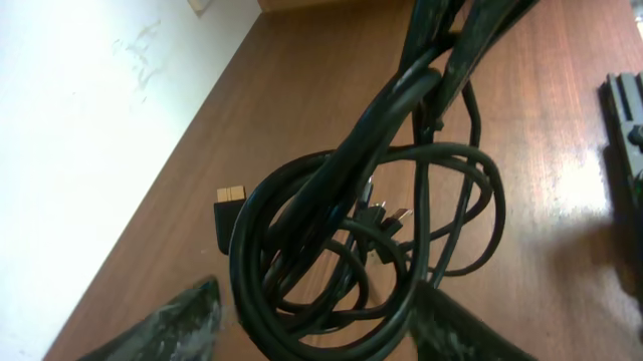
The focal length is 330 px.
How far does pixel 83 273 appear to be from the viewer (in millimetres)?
541

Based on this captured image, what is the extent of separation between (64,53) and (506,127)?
0.678 metres

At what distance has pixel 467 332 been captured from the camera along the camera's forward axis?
6.8 centimetres

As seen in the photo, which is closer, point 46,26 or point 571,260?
point 571,260

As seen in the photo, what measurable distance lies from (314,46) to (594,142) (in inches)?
22.44

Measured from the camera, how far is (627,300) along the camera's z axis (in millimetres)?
328

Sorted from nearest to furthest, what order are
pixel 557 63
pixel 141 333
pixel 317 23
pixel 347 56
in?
pixel 141 333, pixel 557 63, pixel 347 56, pixel 317 23

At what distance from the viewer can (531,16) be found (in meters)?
0.602

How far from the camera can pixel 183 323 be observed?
7.2 cm

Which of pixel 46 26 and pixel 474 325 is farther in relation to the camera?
pixel 46 26

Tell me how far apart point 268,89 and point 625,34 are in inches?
24.96

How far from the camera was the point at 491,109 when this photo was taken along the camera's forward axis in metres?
0.509

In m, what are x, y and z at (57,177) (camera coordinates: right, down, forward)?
(-0.406, -0.005, 0.496)

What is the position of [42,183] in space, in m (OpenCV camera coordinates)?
(-0.415, 0.003, 0.479)

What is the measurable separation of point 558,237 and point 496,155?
0.134 metres

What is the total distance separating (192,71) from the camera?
72.3 cm

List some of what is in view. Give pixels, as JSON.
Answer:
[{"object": "gold-tipped flat plug", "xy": [231, 193]}, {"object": "smaller plug", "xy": [396, 217]}, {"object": "cables", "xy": [351, 250]}]

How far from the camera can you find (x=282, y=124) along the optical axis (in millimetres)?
636
